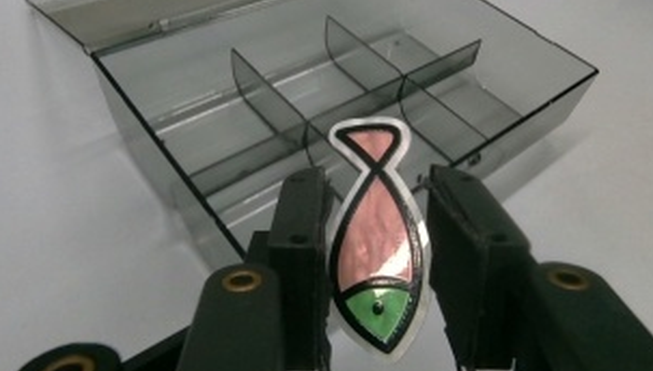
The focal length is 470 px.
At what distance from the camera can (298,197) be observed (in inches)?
3.52

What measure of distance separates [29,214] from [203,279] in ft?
0.25

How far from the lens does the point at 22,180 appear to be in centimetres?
19.3

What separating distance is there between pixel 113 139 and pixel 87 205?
3.8 cm

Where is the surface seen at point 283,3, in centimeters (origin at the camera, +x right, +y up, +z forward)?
(-2.1, 8.9, 22.8)

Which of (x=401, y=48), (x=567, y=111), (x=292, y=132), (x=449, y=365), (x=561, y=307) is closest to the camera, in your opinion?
(x=561, y=307)

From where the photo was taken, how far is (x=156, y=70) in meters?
0.20

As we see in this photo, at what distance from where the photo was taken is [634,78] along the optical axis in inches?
11.40

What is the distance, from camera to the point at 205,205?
13.9 cm

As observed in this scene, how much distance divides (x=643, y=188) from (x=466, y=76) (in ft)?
0.35

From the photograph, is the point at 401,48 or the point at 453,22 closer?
the point at 453,22

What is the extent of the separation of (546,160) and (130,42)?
7.92 inches

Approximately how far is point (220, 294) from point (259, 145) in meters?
0.12

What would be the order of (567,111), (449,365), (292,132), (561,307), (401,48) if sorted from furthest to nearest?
(401,48)
(567,111)
(292,132)
(449,365)
(561,307)

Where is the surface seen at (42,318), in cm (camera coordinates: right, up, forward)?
(-9.7, -4.5, 15.9)

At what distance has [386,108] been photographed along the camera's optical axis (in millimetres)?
229

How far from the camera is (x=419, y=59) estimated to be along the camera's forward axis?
0.28m

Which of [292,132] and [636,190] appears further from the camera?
[636,190]

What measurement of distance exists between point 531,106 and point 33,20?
27.8 cm

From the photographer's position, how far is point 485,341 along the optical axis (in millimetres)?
75

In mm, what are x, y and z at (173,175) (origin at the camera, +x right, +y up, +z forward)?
(-50, 3, 153)

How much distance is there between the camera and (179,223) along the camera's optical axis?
188 mm

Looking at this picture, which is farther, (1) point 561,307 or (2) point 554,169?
(2) point 554,169
